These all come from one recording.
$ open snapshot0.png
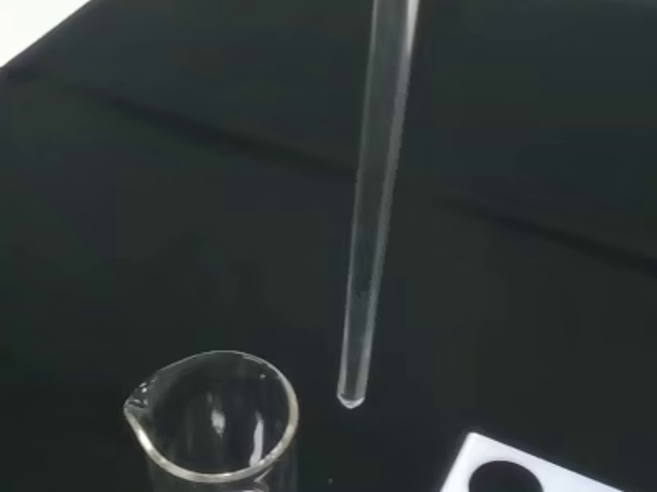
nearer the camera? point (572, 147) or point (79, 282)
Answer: point (79, 282)
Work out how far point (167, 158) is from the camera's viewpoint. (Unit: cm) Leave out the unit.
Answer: 71.2
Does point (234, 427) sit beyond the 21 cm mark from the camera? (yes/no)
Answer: yes
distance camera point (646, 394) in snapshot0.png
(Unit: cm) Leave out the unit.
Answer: 55.6
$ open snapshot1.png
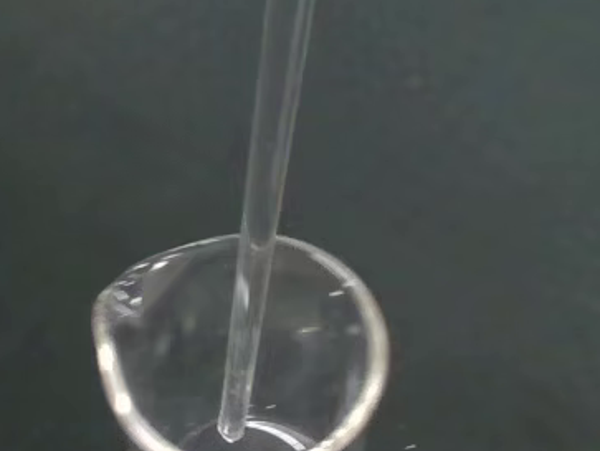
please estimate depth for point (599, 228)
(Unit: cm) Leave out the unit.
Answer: 39.0
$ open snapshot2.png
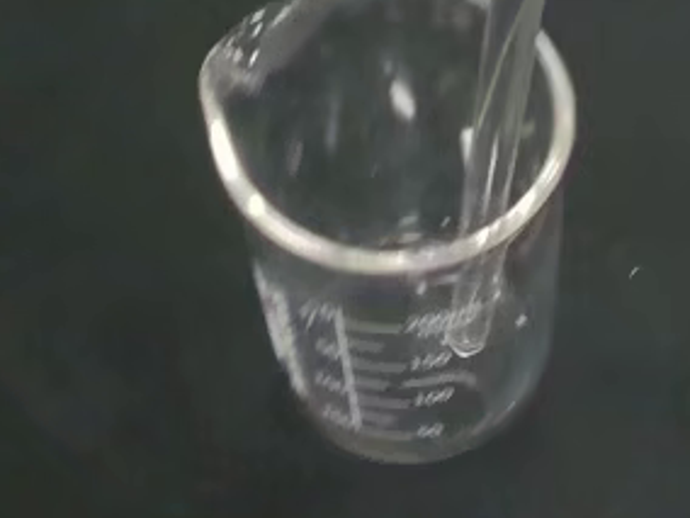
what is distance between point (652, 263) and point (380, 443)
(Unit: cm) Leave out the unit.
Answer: 8.5
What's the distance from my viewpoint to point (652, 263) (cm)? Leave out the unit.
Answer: 36.5
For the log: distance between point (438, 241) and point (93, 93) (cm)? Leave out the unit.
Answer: 11.0
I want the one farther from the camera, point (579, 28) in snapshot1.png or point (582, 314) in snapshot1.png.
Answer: point (579, 28) in snapshot1.png
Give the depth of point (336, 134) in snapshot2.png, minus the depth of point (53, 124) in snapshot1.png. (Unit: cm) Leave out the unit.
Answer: -9.7
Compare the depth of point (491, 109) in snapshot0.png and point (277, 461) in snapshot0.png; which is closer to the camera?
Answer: point (277, 461) in snapshot0.png
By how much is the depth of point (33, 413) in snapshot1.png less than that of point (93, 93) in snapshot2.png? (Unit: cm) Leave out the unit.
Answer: 7.3
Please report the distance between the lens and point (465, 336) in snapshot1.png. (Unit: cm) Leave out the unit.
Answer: 35.8
